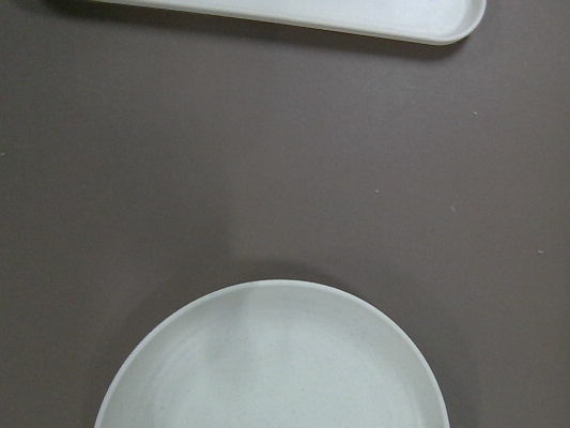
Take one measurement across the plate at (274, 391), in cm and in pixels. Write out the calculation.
Physical size ≈ 18.4 cm
Opposite edges: (105, 396), (441, 396)
Size in the image = 441 − 105 = 336 px
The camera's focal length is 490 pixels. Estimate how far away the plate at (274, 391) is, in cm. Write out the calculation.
Distance from the camera = focal length × physical size / size in the image = 490 × 18.4 / 336 = 26.8 cm
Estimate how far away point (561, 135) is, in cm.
34.3
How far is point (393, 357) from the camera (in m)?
0.294
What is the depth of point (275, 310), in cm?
29.0
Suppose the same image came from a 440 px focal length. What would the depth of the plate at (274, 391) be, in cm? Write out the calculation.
Distance from the camera = focal length × physical size / size in the image = 440 × 18.4 / 336 = 24.1 cm
